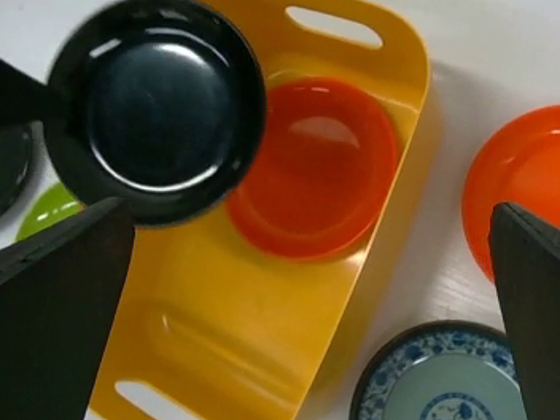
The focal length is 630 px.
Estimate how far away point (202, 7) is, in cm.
38.2
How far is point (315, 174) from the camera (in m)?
0.51
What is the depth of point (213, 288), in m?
0.52
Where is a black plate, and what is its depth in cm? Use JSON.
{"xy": [161, 81], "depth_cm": 39.1}
